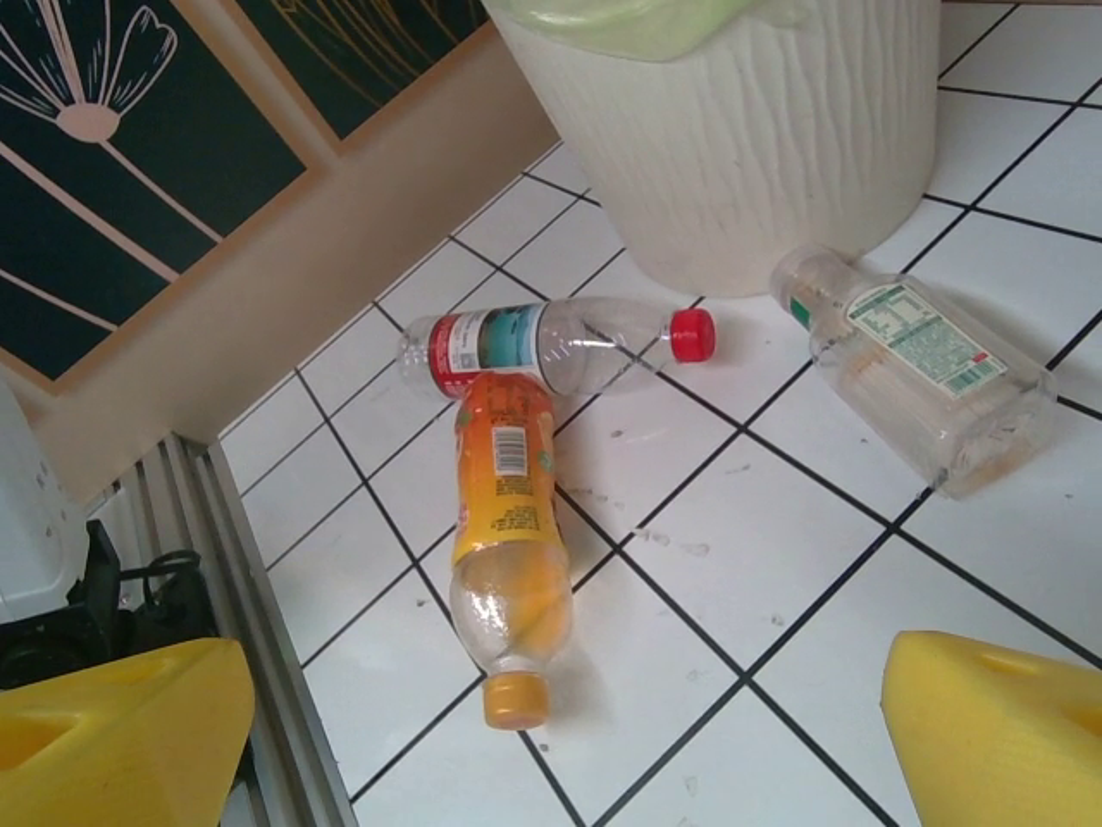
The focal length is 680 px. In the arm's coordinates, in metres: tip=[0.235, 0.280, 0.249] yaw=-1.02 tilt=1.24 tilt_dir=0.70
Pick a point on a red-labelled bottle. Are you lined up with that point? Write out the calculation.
Red-labelled bottle: at (543, 345)
Spot straight below the gripper: below the picture
Error right in the picture ~ -0.087 m
Error up in the picture ~ 0.287 m
Picture right, in the arm's axes = (cos(yaw), sin(yaw)) = (cos(-1.02), sin(-1.02)) = (0.523, -0.852)
Picture up, in the arm's axes = (-sin(yaw), cos(yaw)) = (0.852, 0.523)
Move = error right * picture right + error up * picture up = -0.087 * (0.523, -0.852) + 0.287 * (0.852, 0.523) = (0.199, 0.224) m
New position = tip + move = (0.235, 0.280) + (0.199, 0.224) = (0.434, 0.504) m
Distance to move = sqrt(0.199**2 + 0.224**2) = 0.300 m
Lined up (within 0.02 m)? 0.300 >= 0.02, so no
